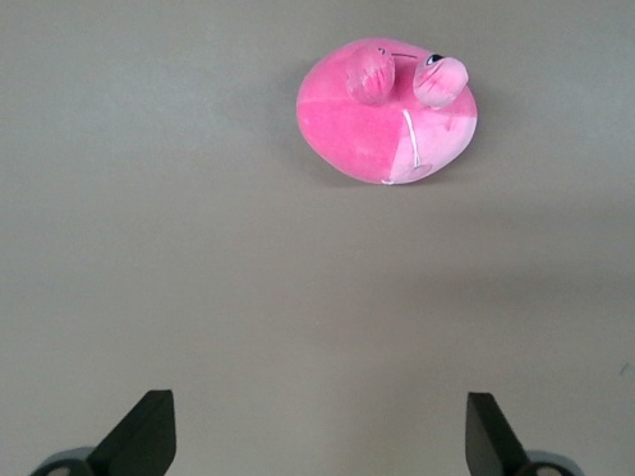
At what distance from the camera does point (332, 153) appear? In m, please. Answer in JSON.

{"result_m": 0.525}

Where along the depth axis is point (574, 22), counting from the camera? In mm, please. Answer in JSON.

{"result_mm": 562}

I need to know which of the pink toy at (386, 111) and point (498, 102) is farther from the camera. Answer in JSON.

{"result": "point (498, 102)"}

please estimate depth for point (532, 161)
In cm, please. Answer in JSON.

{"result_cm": 59.7}

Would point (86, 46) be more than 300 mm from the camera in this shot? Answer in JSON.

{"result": true}

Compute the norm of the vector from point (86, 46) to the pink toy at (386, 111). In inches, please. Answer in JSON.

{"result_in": 15.6}

